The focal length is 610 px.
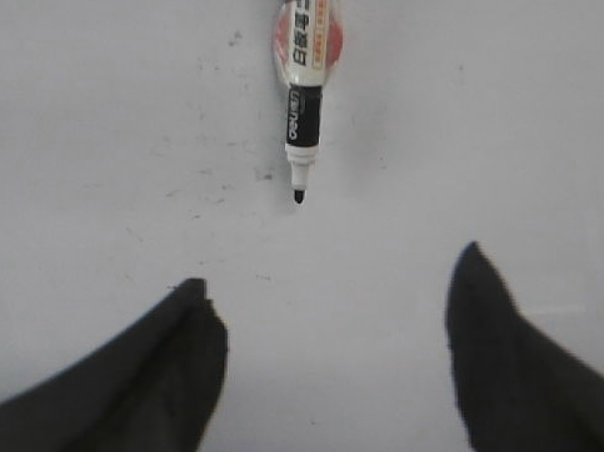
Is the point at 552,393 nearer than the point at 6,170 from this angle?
Yes

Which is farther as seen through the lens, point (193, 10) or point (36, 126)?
point (36, 126)

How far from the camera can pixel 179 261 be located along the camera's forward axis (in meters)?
0.327

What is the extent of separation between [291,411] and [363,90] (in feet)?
0.627

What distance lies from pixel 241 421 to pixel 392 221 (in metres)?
0.152

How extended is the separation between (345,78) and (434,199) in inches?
2.99

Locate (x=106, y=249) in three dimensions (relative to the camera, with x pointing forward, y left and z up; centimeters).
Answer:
(32.6, 10.0, -1.2)

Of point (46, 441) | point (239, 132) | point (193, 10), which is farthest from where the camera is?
point (239, 132)

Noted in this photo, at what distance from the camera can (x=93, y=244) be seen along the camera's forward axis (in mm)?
326

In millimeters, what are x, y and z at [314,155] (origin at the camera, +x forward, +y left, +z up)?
(275, -6, 32)

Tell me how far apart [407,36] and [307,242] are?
0.376 feet

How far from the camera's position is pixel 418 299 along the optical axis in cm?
32.8

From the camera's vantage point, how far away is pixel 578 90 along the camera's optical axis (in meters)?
0.277

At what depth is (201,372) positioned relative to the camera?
114 millimetres

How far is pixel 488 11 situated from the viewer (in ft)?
0.871

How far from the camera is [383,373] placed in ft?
1.148

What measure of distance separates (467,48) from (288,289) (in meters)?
0.153

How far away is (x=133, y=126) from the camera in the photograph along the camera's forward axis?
0.297 m

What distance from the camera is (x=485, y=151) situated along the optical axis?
29.2cm

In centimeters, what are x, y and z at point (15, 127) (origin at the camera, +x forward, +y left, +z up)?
(30.1, 13.7, 4.7)

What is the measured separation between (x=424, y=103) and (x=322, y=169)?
59 millimetres

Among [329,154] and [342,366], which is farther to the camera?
[342,366]

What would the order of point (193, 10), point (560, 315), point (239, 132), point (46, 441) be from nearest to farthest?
point (46, 441), point (193, 10), point (239, 132), point (560, 315)
